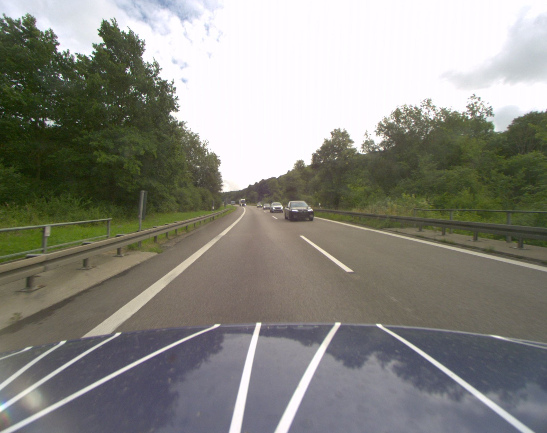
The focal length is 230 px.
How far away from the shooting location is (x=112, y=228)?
13.9 metres

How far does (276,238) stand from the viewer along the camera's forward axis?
1161 centimetres

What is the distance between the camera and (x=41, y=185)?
1621cm

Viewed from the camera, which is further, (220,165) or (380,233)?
(220,165)

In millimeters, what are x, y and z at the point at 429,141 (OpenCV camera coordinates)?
(19675, -9571, 30741)

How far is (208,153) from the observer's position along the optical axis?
63.8 meters

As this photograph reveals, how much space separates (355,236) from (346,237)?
0.42m

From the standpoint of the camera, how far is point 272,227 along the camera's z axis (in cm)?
1650

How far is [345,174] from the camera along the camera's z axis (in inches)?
1391

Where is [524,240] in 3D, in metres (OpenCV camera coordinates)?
(6.41, 0.60, 6.48)

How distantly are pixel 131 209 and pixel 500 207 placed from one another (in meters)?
29.2

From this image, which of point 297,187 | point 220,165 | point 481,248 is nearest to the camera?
point 481,248

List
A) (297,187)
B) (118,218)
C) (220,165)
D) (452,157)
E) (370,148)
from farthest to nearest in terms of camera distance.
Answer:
(220,165)
(297,187)
(370,148)
(452,157)
(118,218)

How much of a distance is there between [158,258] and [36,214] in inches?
443

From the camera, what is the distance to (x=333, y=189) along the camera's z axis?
115 feet

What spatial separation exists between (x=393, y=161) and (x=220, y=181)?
46625 millimetres

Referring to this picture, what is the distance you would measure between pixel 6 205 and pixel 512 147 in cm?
6956

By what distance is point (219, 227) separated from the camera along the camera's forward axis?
56.1ft

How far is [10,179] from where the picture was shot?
12.6 metres

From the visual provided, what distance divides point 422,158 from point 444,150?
2.32 metres

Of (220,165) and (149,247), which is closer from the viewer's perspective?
(149,247)

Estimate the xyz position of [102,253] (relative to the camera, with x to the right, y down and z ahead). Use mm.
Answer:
(-4198, 904, 5513)

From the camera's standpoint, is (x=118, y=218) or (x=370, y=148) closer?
(x=118, y=218)
